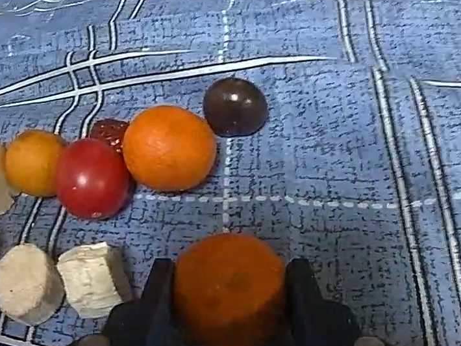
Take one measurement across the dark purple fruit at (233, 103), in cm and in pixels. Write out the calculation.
Real size ≈ 2.6 cm
Edges: (227, 77), (242, 137)
Apparent size = √((242 − 227)² + (137 − 77)²) = 62 px
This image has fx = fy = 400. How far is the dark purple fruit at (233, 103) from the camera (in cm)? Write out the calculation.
Distance from the camera = focal length × real size ÷ apparent size = 400 × 2.6 ÷ 62 = 16.8 cm
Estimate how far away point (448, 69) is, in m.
0.190
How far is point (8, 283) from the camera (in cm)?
12.3
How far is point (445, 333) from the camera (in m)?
0.107
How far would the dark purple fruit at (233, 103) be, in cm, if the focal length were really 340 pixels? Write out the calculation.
Distance from the camera = focal length × real size ÷ apparent size = 340 × 2.6 ÷ 62 = 14.3 cm
